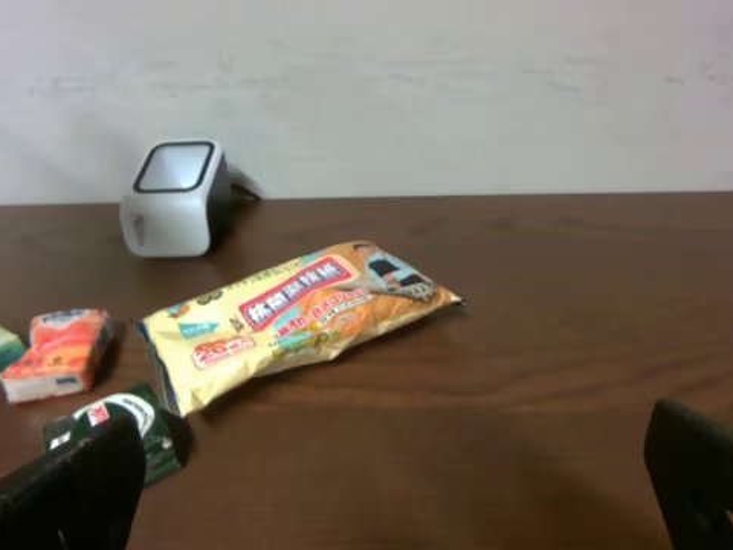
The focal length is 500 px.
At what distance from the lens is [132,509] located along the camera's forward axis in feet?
0.298

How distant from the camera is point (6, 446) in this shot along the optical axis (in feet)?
1.042

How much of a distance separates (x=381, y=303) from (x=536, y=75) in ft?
1.086

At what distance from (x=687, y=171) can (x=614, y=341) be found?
12.60 inches

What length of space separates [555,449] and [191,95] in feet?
1.685

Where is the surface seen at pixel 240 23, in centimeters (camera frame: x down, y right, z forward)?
(-26.1, -13.0, 51.5)

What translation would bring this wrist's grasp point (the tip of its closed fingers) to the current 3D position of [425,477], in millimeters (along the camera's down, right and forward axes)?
(79, 30, 181)

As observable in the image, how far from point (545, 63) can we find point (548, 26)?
3.5 centimetres

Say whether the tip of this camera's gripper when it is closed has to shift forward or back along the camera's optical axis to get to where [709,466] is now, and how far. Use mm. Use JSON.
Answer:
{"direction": "back", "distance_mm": 20}

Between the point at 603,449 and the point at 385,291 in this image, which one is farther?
the point at 385,291

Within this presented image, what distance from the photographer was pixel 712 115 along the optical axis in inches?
20.47

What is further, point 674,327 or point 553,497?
point 674,327

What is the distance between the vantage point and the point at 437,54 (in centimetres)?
51.3

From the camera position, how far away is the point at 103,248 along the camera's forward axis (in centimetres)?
55.0

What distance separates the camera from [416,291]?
361 millimetres

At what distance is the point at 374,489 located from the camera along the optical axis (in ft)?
0.893

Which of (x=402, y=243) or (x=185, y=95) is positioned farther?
(x=185, y=95)

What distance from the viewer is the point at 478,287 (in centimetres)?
43.2

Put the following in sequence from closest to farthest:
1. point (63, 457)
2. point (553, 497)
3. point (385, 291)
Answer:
point (63, 457) < point (553, 497) < point (385, 291)

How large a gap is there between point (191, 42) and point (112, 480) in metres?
0.546

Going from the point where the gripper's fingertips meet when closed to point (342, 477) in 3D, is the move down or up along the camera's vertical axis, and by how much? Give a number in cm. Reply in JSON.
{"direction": "down", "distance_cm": 8.0}

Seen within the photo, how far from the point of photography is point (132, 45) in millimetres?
537

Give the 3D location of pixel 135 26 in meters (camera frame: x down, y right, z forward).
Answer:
(-0.262, -0.243, 0.526)

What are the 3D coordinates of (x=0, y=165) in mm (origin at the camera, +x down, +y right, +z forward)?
(-137, -459, 633)

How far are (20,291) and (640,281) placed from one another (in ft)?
1.882

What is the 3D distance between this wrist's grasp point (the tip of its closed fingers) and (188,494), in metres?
0.228

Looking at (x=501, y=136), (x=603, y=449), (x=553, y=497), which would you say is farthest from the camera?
(x=501, y=136)
